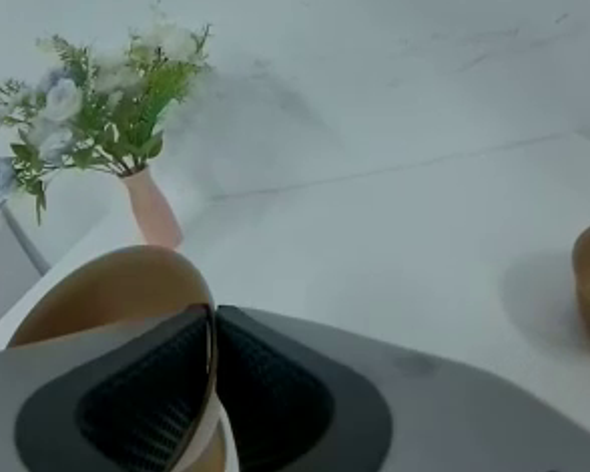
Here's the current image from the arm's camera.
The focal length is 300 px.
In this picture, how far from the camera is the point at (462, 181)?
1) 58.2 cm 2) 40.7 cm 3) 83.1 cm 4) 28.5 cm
2
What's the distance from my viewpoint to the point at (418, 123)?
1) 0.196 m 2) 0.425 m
2
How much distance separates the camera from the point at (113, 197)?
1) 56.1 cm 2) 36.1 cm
1
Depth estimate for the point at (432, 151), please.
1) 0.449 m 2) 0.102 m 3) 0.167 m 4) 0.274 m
1
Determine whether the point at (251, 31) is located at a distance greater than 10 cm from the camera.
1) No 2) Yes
2
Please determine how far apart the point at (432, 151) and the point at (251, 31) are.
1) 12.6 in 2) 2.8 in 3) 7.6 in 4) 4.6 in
1
